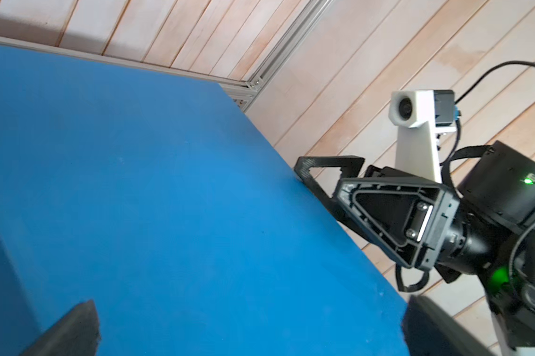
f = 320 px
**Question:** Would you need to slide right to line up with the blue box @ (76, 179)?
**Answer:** No.

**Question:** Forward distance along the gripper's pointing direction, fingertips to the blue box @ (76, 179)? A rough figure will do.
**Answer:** 6 cm.

